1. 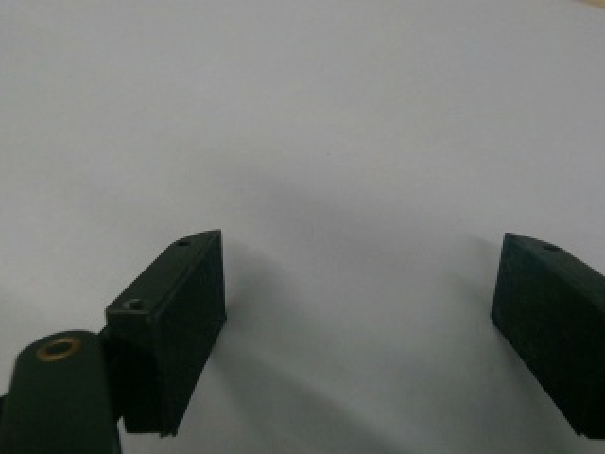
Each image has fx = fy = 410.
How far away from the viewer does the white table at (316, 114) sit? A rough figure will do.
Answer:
roughly 140 millimeters
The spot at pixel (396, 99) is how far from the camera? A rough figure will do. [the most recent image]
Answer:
roughly 142 millimeters
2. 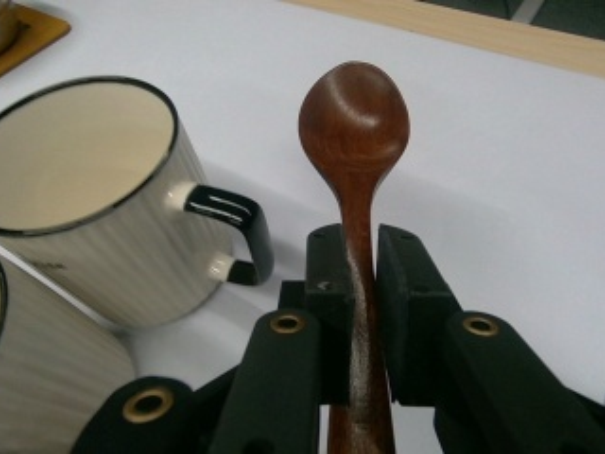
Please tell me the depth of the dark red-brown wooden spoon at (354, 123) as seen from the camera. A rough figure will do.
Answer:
roughly 123 millimeters
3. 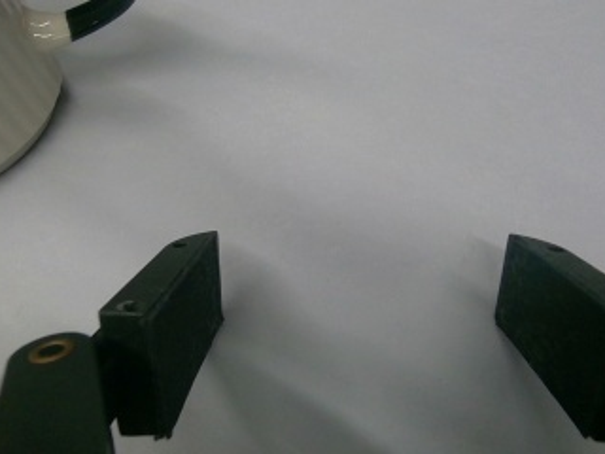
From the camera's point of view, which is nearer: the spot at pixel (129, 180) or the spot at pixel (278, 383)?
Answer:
the spot at pixel (278, 383)
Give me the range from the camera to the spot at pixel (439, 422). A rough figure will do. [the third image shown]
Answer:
roughly 89 millimeters
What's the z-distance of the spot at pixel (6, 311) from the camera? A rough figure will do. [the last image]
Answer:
roughly 102 millimeters
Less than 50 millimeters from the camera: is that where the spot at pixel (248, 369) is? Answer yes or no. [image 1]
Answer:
no
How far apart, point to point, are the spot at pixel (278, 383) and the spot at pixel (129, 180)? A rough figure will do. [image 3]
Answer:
roughly 75 millimeters
